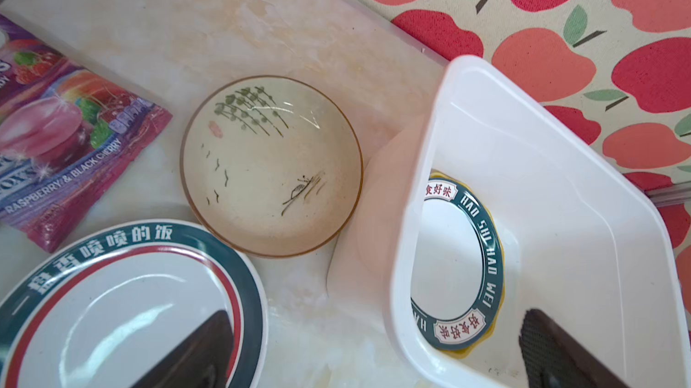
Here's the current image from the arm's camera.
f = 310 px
(1) Is the cream plant-print plate at (272, 163) still farther away than 10 cm along the line the tool tip is pointing?
[a] Yes
[b] No
Solution: a
(2) Is the purple candy bag at (41, 126) still farther away than 9.5 cm along the line the tool tip is pointing?
[a] No
[b] Yes
Solution: b
(3) lateral offset of the cream plant-print plate at (272, 163) from the gripper fingers?
[a] right by 11.4 cm
[b] left by 11.4 cm
Solution: b
(4) For the next grasp on the purple candy bag at (41, 126), shift left or shift right?
[a] right
[b] left
Solution: b
